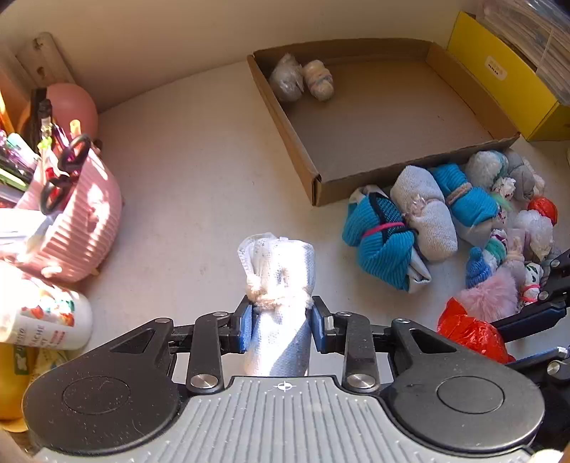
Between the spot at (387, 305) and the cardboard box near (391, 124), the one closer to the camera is the spot at (387, 305).
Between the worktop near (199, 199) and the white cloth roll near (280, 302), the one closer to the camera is the white cloth roll.
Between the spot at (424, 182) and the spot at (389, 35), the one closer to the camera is the spot at (424, 182).
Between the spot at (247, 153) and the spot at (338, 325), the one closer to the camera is the spot at (338, 325).
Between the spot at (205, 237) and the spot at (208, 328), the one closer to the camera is the spot at (208, 328).
